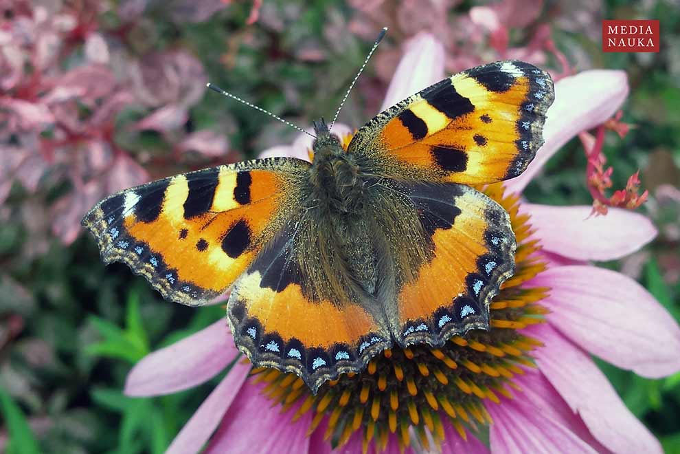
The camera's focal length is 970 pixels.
Estimate how far from the lens the small tortoiseshell butterfly at 347,226 is. Report lengths in centimetres. Answer in a sentence. Answer: In this image, the depth of the small tortoiseshell butterfly at 347,226 is roughly 10.6 cm.
